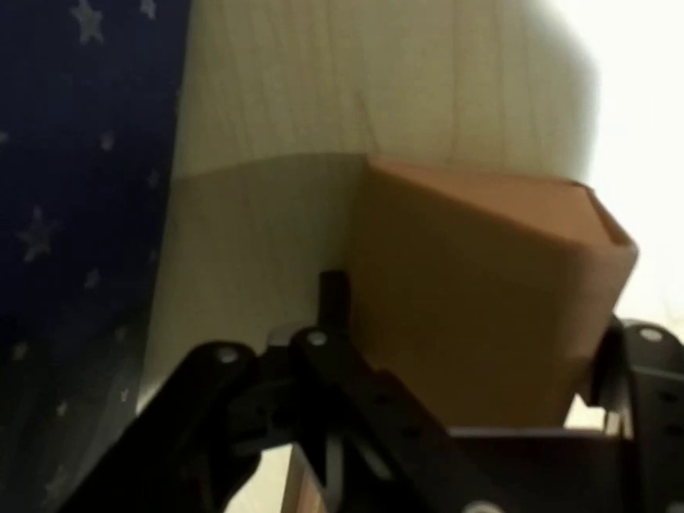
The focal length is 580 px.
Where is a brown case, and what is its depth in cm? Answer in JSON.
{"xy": [493, 254], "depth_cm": 12.2}
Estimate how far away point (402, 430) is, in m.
0.088
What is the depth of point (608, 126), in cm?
16.5
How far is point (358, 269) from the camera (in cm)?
15.0
